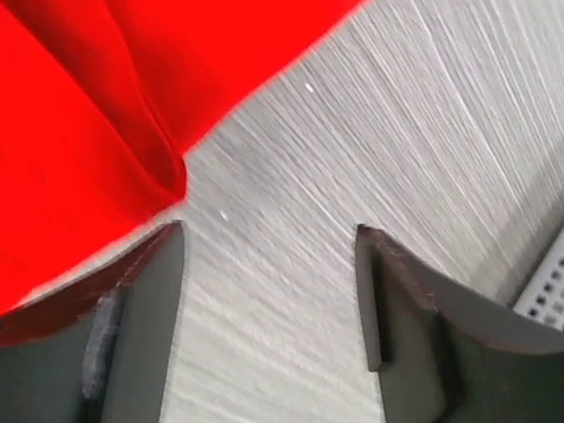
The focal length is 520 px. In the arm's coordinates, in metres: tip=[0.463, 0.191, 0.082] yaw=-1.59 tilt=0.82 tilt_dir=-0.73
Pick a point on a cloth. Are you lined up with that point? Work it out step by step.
Cloth: pixel (66, 19)
Where the gripper would land if lowered vertically: (182, 186)
Error right in the image: about -0.043 m
Error up in the image: about 0.060 m
Image right, in the arm's axes = (cos(yaw), sin(yaw)) = (cos(-1.59), sin(-1.59)) = (-0.019, -1.000)
Image up, in the arm's axes = (-sin(yaw), cos(yaw)) = (1.000, -0.019)
Move = error right * image right + error up * image up = -0.043 * (-0.019, -1.000) + 0.060 * (1.000, -0.019) = (0.061, 0.042) m
Target = tip + move = (0.463, 0.191) + (0.061, 0.042) = (0.524, 0.233) m
Length of the move = sqrt(0.061^2 + 0.042^2) = 0.074 m
Lined up (within 0.02 m)? 0.074 >= 0.02, so no
